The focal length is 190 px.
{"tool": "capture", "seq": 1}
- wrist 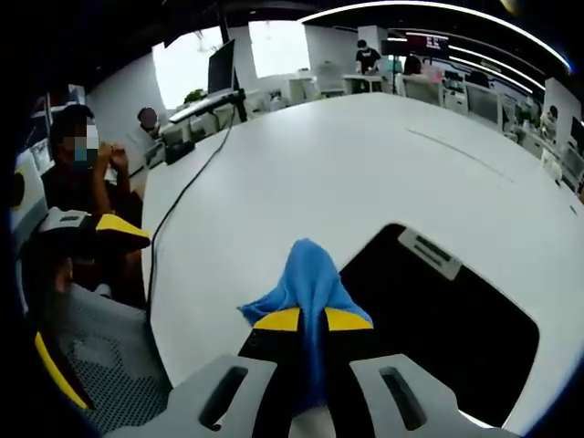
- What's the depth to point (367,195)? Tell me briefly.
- 214 mm.
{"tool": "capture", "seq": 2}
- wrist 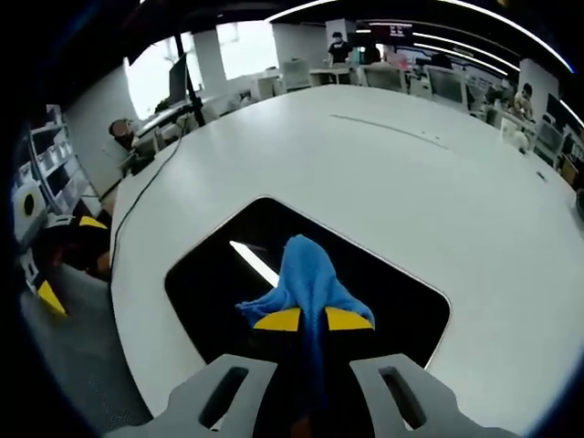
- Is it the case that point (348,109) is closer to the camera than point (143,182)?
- no
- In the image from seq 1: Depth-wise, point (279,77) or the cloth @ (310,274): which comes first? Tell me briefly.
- Should be the cloth @ (310,274).
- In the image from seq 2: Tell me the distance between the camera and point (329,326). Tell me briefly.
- Roughly 84 mm.
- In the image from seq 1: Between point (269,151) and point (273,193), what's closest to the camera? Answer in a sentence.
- Point (273,193) is closer to the camera.
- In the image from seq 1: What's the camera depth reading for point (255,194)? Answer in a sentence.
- It's 243 mm away.
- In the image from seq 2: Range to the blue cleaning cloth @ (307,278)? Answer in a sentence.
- The blue cleaning cloth @ (307,278) sits about 122 mm away.
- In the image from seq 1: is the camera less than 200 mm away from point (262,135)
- no
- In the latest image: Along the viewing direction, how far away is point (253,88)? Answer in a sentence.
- Point (253,88) sits about 3677 mm away.
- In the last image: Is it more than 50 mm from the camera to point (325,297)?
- yes
